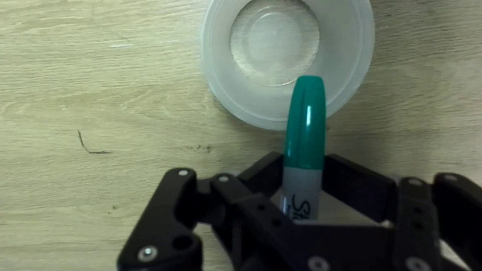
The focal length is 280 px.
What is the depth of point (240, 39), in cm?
25.1
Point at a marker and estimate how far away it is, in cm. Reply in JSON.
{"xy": [304, 146], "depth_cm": 14.3}
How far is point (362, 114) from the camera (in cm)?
27.2
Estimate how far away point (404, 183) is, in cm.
11.9
